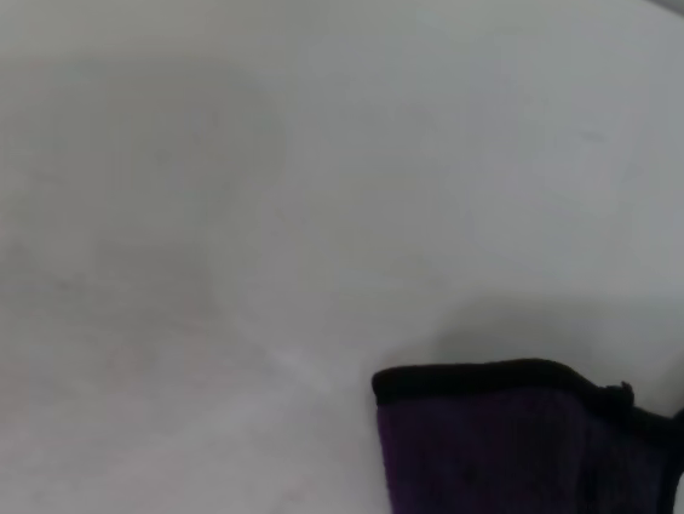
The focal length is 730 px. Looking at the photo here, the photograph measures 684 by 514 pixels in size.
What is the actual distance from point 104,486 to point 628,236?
7.34 inches

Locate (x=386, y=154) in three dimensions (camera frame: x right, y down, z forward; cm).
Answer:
(1.6, -3.6, 25.7)

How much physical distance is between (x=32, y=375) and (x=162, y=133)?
89 mm

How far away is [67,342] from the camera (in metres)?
0.218

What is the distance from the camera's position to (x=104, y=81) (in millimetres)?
255

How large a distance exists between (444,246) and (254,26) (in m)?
0.109

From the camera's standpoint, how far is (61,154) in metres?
0.242

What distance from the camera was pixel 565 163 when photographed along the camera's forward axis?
0.264 meters

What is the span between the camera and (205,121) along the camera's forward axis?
25.4cm

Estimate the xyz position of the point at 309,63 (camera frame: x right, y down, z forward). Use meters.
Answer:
(-0.012, -0.071, 0.268)

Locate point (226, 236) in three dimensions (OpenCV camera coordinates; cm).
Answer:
(-3.7, -0.6, 23.7)

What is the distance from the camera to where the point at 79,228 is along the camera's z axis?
23.3cm

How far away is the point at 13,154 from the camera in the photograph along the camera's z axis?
240 millimetres

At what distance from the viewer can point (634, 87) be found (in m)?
0.281

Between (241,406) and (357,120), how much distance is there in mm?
109

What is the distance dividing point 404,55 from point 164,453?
0.539ft

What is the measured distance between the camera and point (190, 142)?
9.85 inches

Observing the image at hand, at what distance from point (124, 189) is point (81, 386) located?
0.065m
